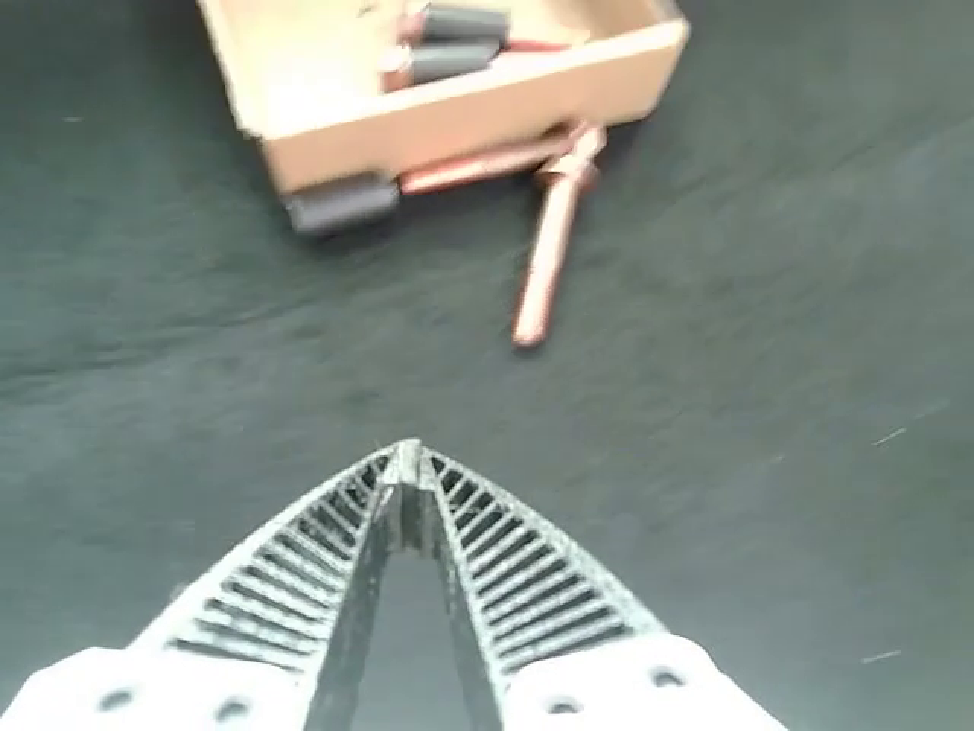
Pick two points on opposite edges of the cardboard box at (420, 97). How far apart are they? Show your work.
Physical span: about 14.5 cm
Edge pixels: (229, 97), (658, 97)
Span in the image = 658 - 229 = 429 px
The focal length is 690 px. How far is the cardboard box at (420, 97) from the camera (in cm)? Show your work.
Distance from the camera = focal length * physical span / span in the image = 690 * 14.5 / 429 = 23.3 cm
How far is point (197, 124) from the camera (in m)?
0.248
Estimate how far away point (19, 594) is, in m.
0.190
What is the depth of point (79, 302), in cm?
22.2
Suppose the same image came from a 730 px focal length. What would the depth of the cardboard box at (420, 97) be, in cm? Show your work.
Distance from the camera = focal length * physical span / span in the image = 730 * 14.5 / 429 = 24.7 cm
